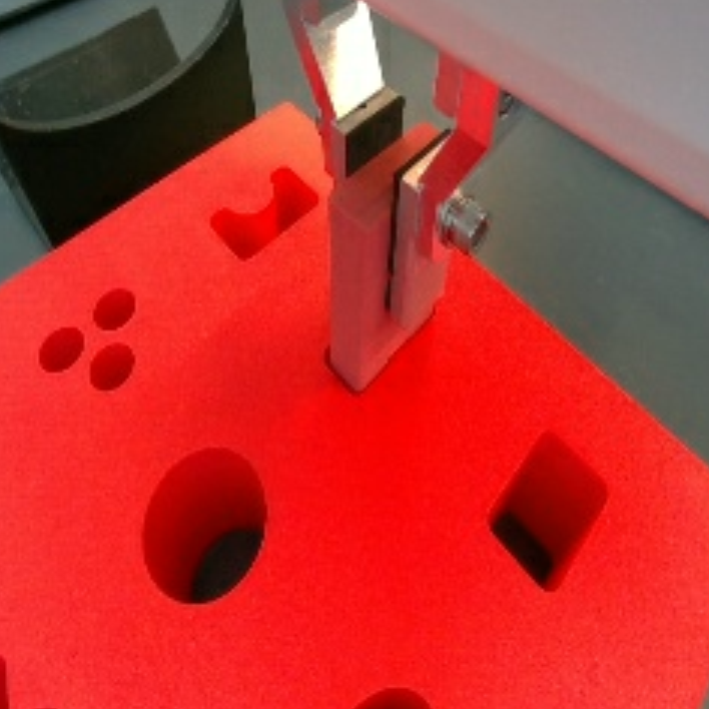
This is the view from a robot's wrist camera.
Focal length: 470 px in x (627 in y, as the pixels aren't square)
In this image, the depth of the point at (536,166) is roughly 0.29 m.
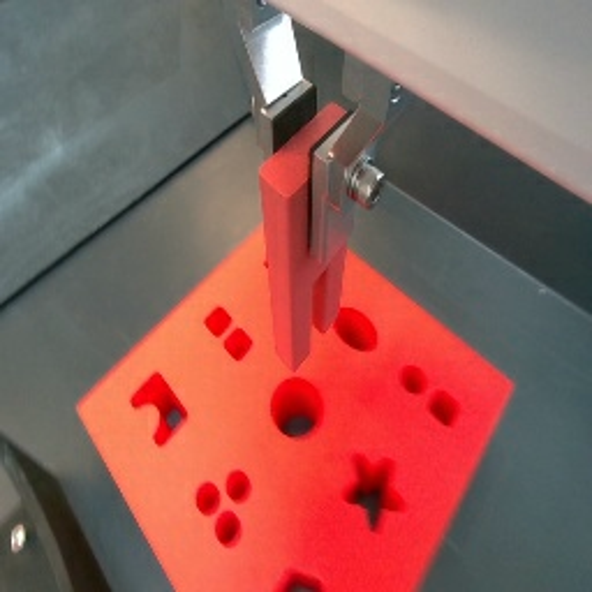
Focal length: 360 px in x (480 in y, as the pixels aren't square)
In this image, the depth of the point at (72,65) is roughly 0.42 m.
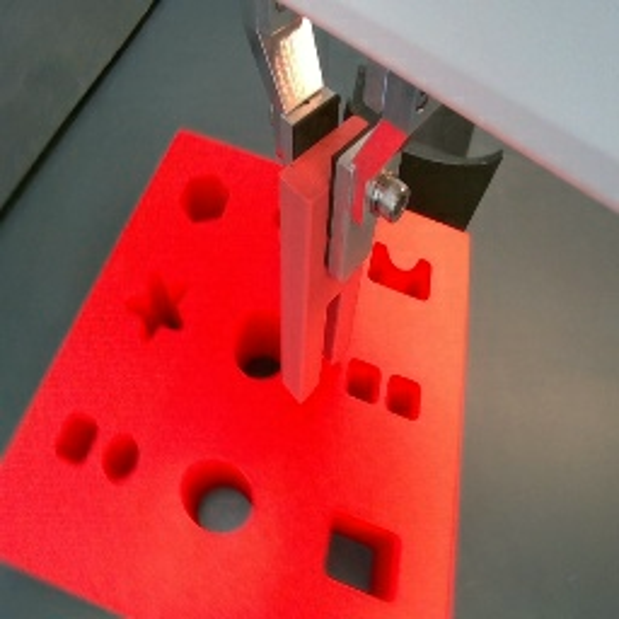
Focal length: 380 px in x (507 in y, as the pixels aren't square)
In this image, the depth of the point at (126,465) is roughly 0.21 m.
